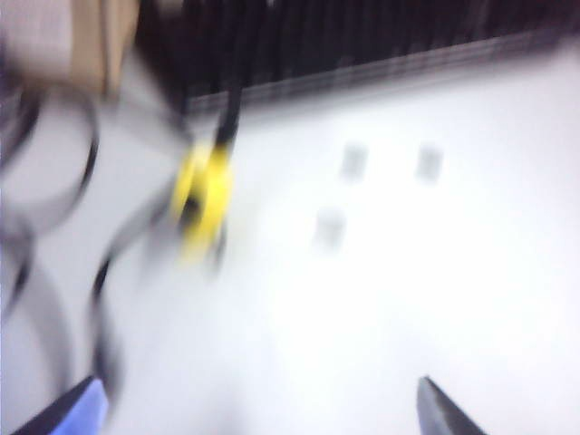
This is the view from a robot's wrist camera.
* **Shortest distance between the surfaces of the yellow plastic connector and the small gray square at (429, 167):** 6 inches
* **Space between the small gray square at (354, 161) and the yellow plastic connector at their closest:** 4 inches
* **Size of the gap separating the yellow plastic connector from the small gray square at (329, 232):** 2 inches
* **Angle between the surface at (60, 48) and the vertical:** 24 degrees
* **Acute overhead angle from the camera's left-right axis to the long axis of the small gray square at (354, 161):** 76 degrees
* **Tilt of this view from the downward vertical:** 42 degrees
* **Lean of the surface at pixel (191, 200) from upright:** 14 degrees
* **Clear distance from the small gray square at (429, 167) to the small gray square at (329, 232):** 3 inches
